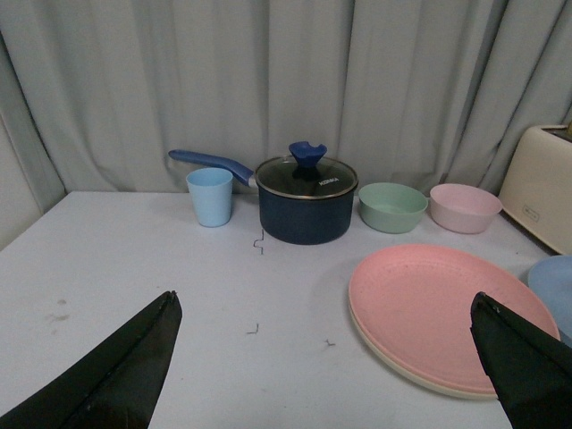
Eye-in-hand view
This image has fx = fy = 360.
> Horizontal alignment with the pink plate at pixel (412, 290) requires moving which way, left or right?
Right, that's it.
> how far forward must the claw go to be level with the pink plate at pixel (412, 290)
The pink plate at pixel (412, 290) is 11.1 in ahead.
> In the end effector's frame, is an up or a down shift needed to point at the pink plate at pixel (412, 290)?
For pointing at the pink plate at pixel (412, 290), the required vertical shift in the end effector's frame is down.
